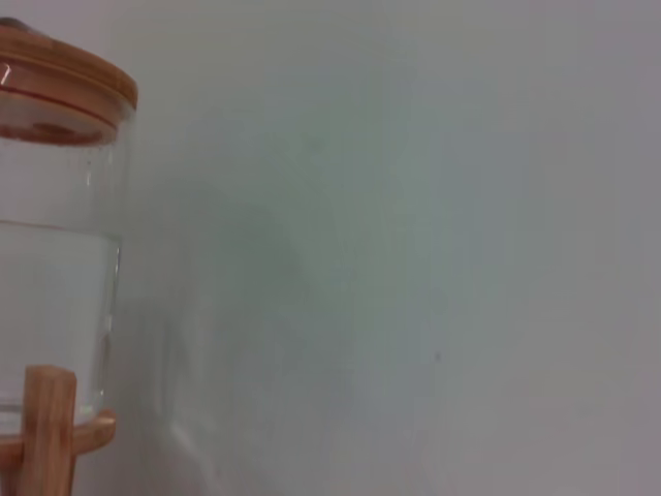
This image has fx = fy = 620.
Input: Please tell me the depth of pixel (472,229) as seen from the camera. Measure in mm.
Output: roughly 418 millimeters
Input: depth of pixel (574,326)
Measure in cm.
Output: roughly 38.9 centimeters
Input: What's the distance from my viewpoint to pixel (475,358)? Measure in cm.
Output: roughly 41.2 centimeters
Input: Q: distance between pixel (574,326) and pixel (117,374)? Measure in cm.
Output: roughly 36.7 centimeters
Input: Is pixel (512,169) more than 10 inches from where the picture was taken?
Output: yep
